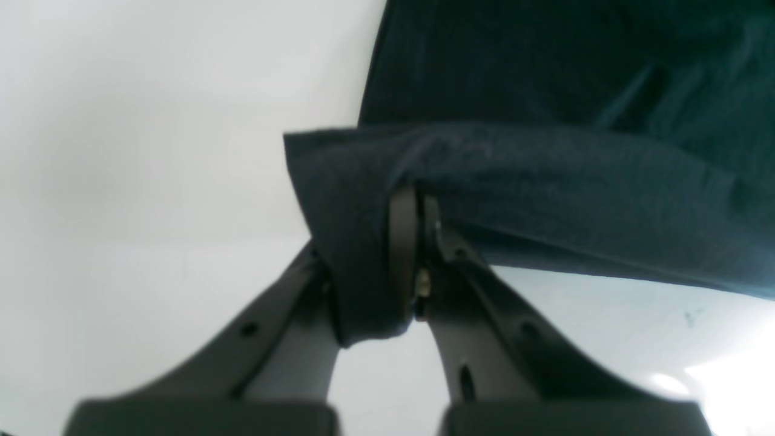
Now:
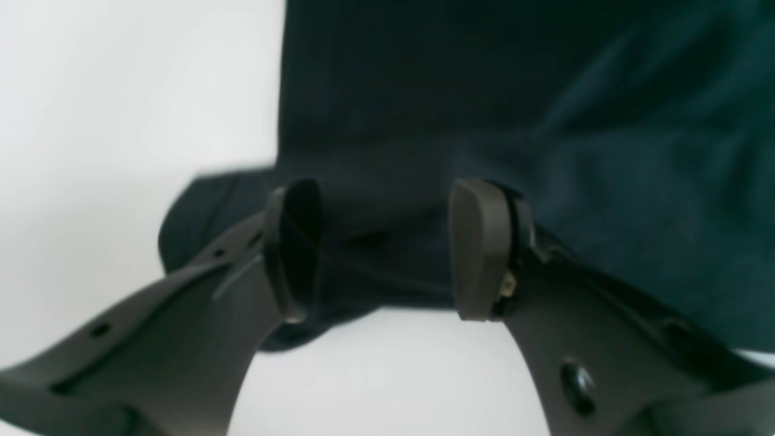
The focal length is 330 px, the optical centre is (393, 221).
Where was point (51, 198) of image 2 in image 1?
[57, 112]
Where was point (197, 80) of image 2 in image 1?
[285, 30]
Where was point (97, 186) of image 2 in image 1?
[131, 111]
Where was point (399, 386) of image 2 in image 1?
[424, 357]
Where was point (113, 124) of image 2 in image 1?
[171, 47]
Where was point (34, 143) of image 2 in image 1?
[49, 40]
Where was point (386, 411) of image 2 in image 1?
[408, 380]
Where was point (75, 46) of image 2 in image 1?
out of view
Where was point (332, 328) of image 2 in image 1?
hidden
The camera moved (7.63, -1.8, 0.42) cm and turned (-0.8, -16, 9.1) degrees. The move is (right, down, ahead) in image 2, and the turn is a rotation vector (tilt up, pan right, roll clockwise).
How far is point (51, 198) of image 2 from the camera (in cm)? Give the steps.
Same point in image 1: (57, 112)
Lens distortion: small
Without the rotation = (57, 112) rotated by (0.8, 16, -9.1) degrees = (195, 167)
Parallax in x = 195 - 51 = 144 px
Pixels from centre = 195 - 393 = -198 px
Depth = (focal length * move right - pixels from centre * move ahead) / parallax = (330 * 7.63 - (-198) * 0.42) / 144 = (2517.9 - (-83.16)) / 144 = 2601.06 / 144 = 18.1 cm
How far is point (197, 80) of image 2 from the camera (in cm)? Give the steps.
Same point in image 1: (285, 30)
Lens distortion: small
Without the rotation = (285, 30) rotated by (0.8, 16, -9.1) degrees = (353, 47)
Parallax in x = 353 - 197 = 156 px
Pixels from centre = 353 - 393 = -40 px
Depth = (focal length * move right - pixels from centre * move ahead) / parallax = (330 * 7.63 - (-40) * 0.42) / 156 = (2517.9 - (-16.8)) / 156 = 2534.7 / 156 = 16.2 cm
